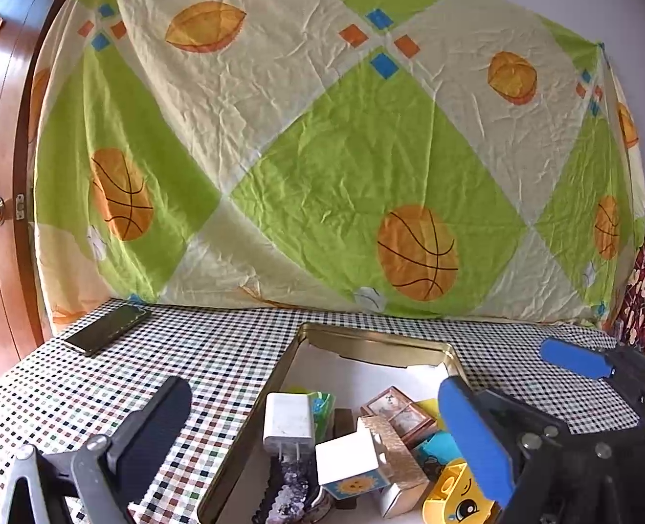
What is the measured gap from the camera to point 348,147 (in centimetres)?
43.0

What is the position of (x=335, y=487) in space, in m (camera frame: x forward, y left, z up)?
(0.144, -0.009, -0.136)

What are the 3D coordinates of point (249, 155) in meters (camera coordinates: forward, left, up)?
(0.424, 0.109, 0.163)

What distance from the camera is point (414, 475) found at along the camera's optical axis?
0.156 m

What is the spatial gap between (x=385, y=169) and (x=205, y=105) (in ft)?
0.975

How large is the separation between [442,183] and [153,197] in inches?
18.62

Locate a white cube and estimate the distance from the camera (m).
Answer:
[347, 463], 0.149 m

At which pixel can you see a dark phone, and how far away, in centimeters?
(105, 328), 37.1 centimeters

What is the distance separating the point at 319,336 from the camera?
37.3 centimetres

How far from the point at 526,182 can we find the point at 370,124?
31.8cm

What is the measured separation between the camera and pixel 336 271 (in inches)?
19.30

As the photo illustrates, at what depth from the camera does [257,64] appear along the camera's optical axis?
1.271 ft

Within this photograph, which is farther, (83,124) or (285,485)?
(83,124)

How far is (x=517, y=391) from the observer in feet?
1.054

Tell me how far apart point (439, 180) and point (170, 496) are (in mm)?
529

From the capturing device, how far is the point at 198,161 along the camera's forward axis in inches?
16.93

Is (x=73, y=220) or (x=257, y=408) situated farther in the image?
(x=73, y=220)

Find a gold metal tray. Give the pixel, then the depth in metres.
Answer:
(244, 458), 0.176 metres

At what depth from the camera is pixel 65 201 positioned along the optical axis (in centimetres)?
41.2

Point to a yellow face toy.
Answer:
(457, 509)

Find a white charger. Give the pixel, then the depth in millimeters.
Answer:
[288,419], 199 millimeters
